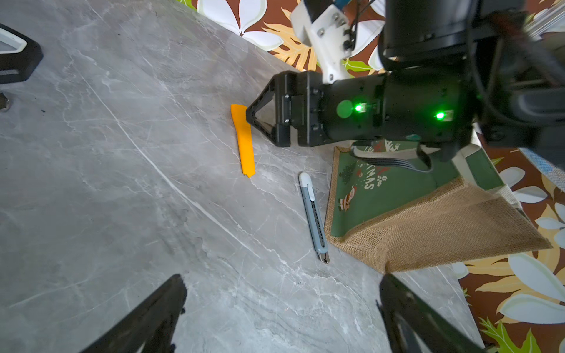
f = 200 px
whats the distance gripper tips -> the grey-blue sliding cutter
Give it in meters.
0.288

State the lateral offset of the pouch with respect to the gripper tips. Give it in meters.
right 0.156

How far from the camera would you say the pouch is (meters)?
0.305

